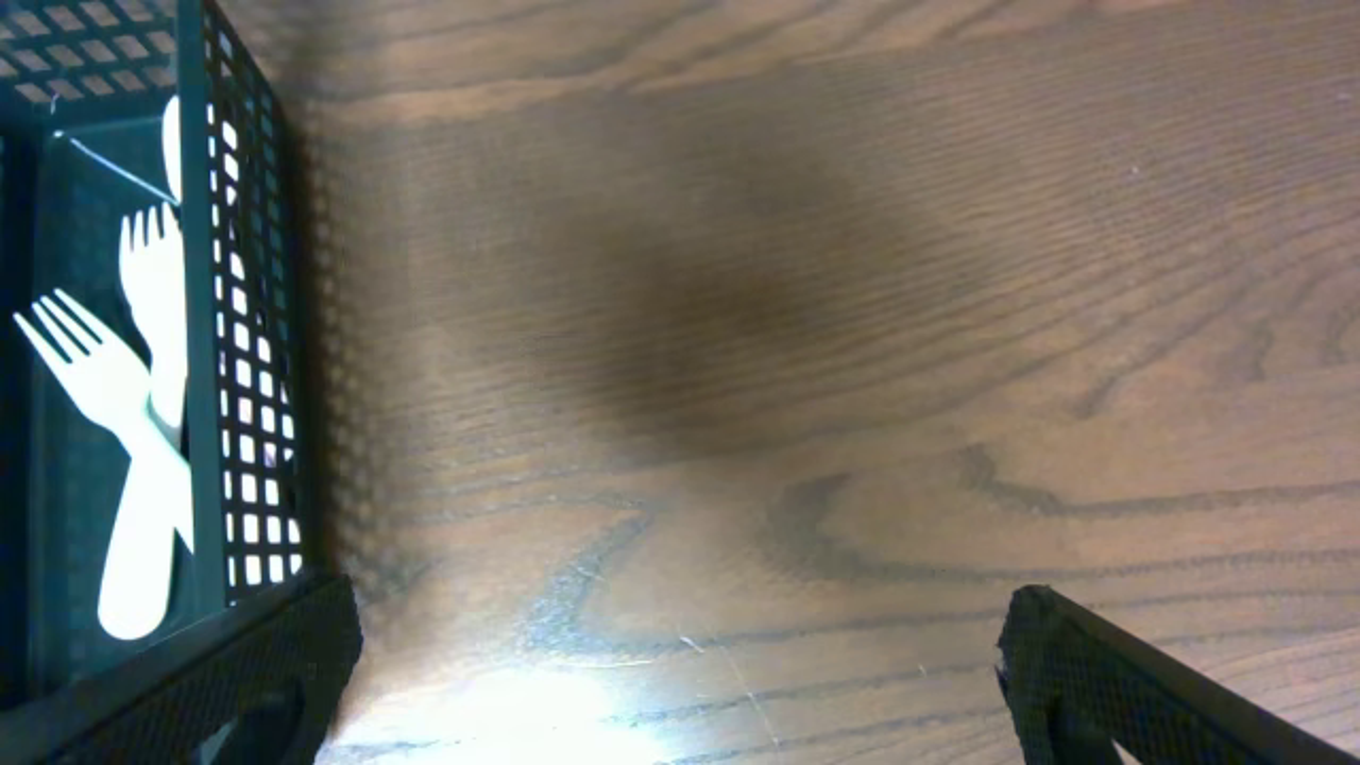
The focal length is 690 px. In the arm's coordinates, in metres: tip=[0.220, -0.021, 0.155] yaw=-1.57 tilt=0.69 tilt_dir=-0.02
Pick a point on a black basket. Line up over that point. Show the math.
Black basket: at (100, 56)
Where the gripper would land: (668, 590)
Gap right in the image ≈ -0.216 m
Gap up in the image ≈ 0.193 m
Image right, in the arm's axes = (cos(yaw), sin(yaw)) = (cos(-1.57), sin(-1.57)) = (0.001, -1.000)
Image up, in the arm's axes = (-sin(yaw), cos(yaw)) = (1.000, 0.001)
Move = gap right × image right + gap up × image up = -0.216 × (0.001, -1.000) + 0.193 × (1.000, 0.001) = (0.193, 0.216) m
New position = tip + move = (0.220, -0.021) + (0.193, 0.216) = (0.413, 0.195) m
Length of the move = √(0.193² + 0.216²) = 0.290 m
Lined up to begin with (within 0.02 m)? 0.290 ≥ 0.02, so no
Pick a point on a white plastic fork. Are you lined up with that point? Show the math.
White plastic fork: at (100, 375)
Where the gripper would land: (668, 590)
Gap right in the image ≈ -0.212 m
Gap up in the image ≈ 0.075 m
Image right, in the arm's axes = (cos(yaw), sin(yaw)) = (cos(-1.57), sin(-1.57)) = (0.001, -1.000)
Image up, in the arm's axes = (-sin(yaw), cos(yaw)) = (1.000, 0.001)
Move = gap right × image right + gap up × image up = -0.212 × (0.001, -1.000) + 0.075 × (1.000, 0.001) = (0.075, 0.212) m
New position = tip + move = (0.220, -0.021) + (0.075, 0.212) = (0.295, 0.191) m
Length of the move = √(0.075² + 0.212²) = 0.225 m
Lined up (within 0.02 m)? 0.225 ≥ 0.02, so no
